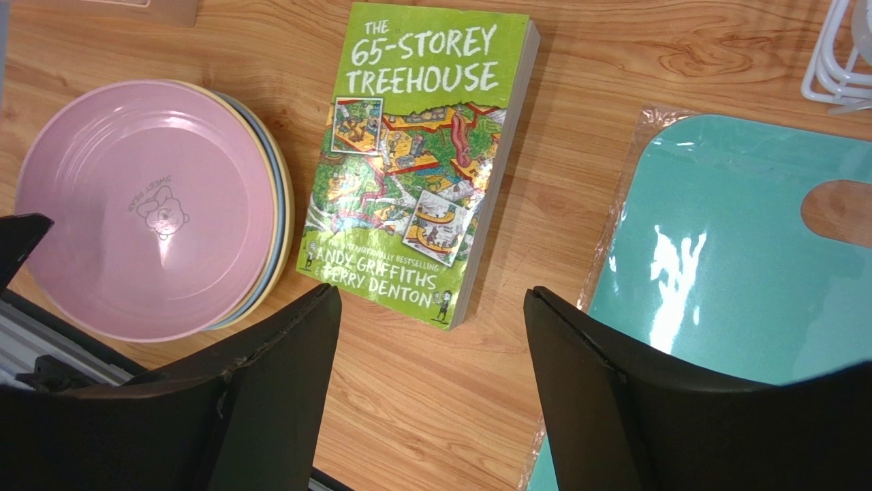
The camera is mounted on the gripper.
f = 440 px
from the fingertips, is the pink plate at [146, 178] under 70 cm away
Answer:
yes
how much further does the gripper need to advance to be level with the teal cutting board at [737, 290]
Tell me briefly.
Answer:
About 5.4 cm along the axis.
Is it a move to the right to line the TCP up with the teal cutting board?
Answer:
yes
